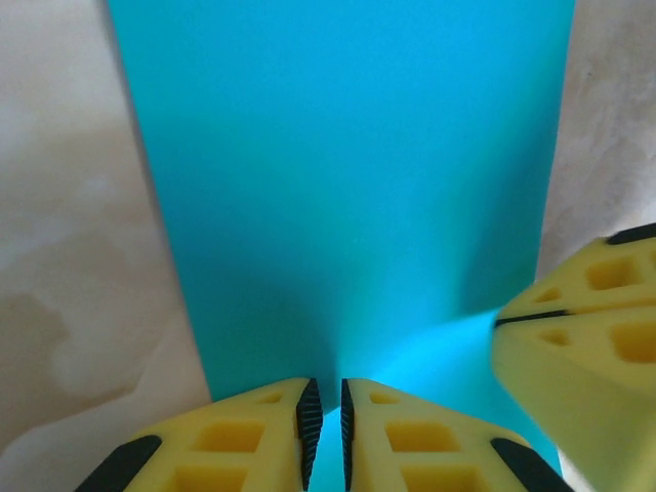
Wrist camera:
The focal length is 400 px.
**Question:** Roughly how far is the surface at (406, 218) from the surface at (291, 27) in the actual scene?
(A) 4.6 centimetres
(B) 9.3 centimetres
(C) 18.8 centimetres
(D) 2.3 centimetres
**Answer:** A

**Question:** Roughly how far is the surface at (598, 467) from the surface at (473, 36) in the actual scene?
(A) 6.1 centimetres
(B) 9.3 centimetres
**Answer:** B

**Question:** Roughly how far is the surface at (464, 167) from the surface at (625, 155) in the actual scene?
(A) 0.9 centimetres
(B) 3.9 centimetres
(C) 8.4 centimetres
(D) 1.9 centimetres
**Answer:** C

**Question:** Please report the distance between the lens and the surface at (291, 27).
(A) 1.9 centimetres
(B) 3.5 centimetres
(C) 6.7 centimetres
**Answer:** C

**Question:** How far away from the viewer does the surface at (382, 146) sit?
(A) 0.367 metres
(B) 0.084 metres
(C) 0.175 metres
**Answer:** B

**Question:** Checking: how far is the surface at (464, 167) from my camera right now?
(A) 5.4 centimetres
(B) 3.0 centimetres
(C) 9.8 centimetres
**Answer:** C

